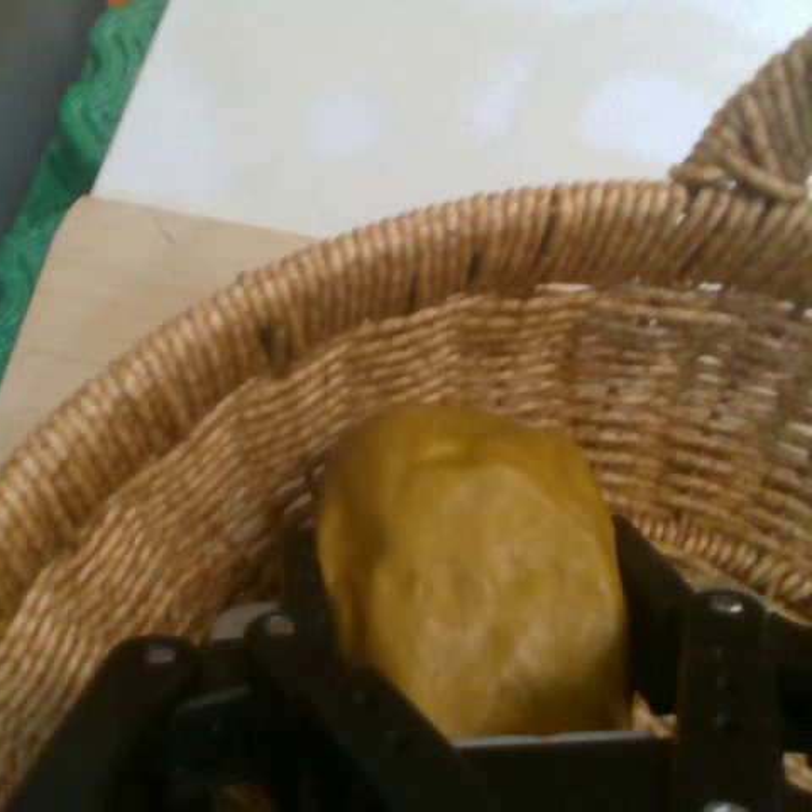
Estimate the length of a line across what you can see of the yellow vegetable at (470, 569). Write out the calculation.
True span ~ 4.7 cm
Opposite edges: (324, 579), (616, 560)
Span in the image = sqrt((616 - 324)**2 + (579 - 560)**2) = 293 px
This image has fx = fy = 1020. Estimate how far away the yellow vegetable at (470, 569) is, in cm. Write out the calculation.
Distance = focal length * true span / span in the image = 1020 * 4.7 / 293 = 16.4 cm
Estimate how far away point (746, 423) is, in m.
0.219
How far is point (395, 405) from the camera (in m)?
0.213
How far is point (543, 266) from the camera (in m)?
0.191
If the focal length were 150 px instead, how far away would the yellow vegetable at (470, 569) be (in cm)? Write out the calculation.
Distance = focal length * true span / span in the image = 150 * 4.7 / 293 = 2.4 cm
